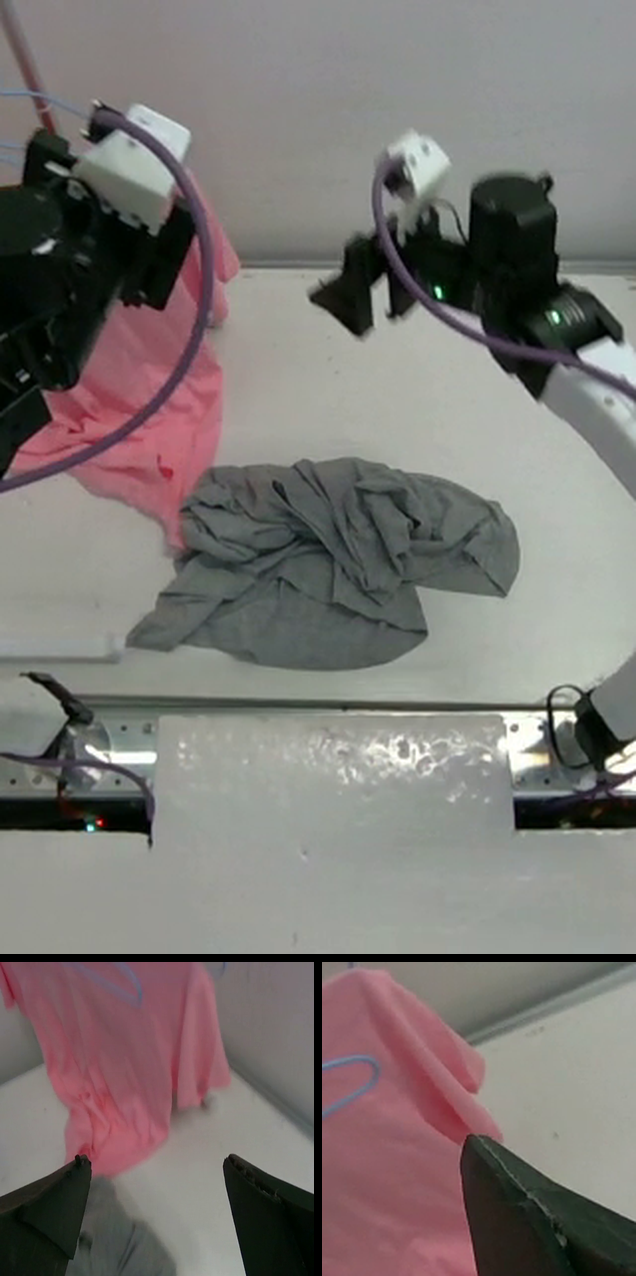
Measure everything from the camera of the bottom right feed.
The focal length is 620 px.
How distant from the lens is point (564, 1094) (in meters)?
0.735

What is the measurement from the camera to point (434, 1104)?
0.514m

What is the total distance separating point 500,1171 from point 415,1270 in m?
0.513

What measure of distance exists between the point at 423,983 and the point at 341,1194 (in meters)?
0.346

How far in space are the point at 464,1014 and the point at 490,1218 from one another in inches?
28.34

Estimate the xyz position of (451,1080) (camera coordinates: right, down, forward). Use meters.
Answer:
(-0.023, -0.031, 0.501)

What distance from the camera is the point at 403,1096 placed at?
49.4 centimetres

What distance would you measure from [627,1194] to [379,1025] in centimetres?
33.7

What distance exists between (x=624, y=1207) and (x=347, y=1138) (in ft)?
1.011

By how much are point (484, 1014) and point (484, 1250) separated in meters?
0.728

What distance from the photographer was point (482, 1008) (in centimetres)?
82.6

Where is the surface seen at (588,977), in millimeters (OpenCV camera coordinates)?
(140, -188, 844)

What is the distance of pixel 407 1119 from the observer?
50.6 centimetres

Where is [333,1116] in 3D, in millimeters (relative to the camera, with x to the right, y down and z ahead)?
(-109, -1, 455)

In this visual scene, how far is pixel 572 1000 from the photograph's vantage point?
807 millimetres

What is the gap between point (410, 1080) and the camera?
0.489 m

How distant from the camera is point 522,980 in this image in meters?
0.811

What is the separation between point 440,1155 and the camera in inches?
21.41
